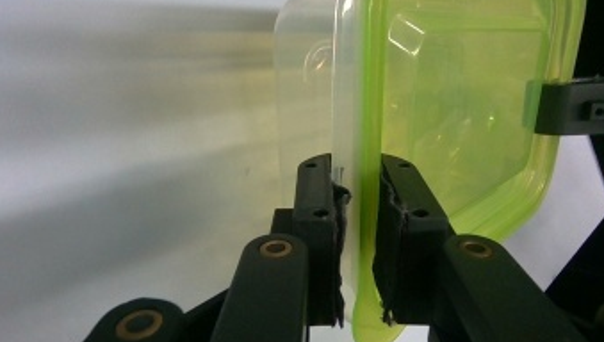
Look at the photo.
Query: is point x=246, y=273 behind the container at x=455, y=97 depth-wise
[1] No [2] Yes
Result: 1
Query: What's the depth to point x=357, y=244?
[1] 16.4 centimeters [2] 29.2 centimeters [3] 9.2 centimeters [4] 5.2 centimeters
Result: 3
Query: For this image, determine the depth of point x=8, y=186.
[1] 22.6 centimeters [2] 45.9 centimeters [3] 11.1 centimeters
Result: 3
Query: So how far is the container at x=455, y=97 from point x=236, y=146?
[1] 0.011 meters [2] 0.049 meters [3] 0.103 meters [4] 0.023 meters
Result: 3
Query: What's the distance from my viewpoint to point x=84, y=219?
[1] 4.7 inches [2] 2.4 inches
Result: 1
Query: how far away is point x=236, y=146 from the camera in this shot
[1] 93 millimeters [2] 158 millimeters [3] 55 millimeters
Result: 2
